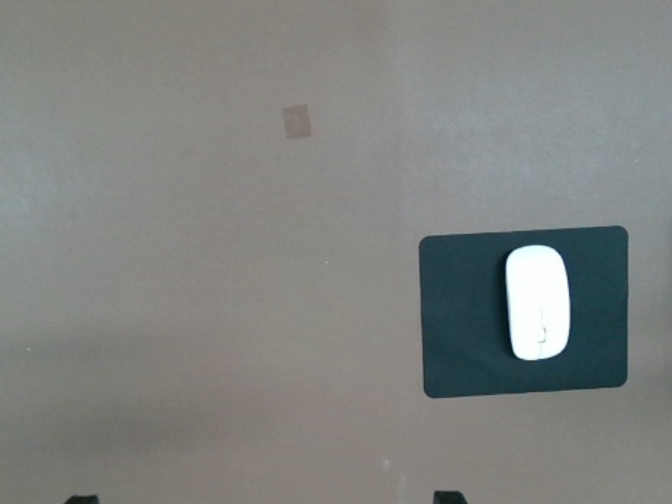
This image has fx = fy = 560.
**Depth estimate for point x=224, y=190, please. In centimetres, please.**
54.0

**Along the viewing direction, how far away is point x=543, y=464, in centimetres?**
57.1

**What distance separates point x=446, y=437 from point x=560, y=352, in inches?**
5.6

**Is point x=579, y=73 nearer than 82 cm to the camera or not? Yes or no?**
Yes

